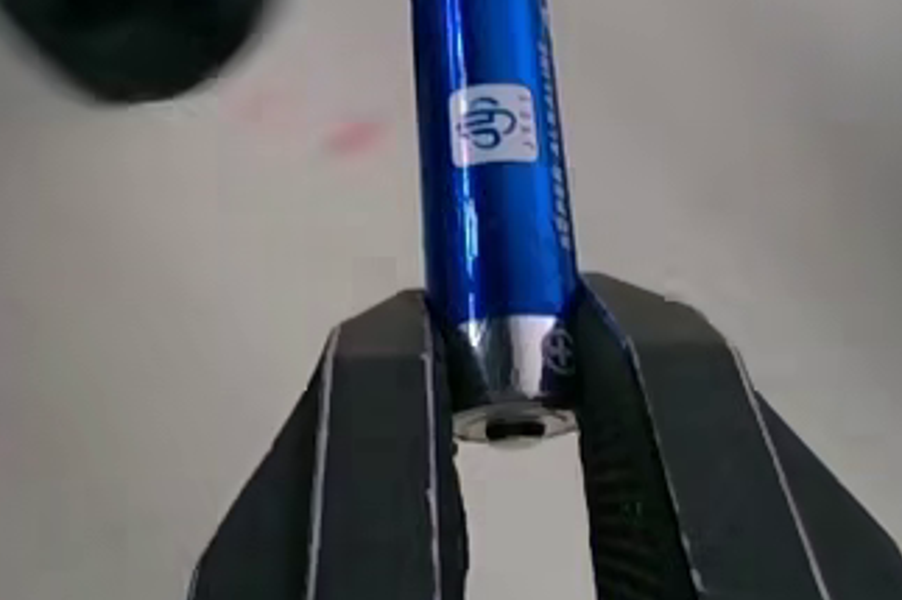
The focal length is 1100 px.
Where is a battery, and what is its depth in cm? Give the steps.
Position in the image: (498, 235)
Edge pixels: (423, 198), (568, 187)
Span in the image = √((568 - 423)² + (198 - 187)²) = 145 px
Real span ≈ 1.3 cm
Depth = focal length · real span / span in the image = 1100 · 1.3 / 145 = 9.9 cm
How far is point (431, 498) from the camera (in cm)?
6.6
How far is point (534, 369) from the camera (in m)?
0.092
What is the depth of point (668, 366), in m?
0.078
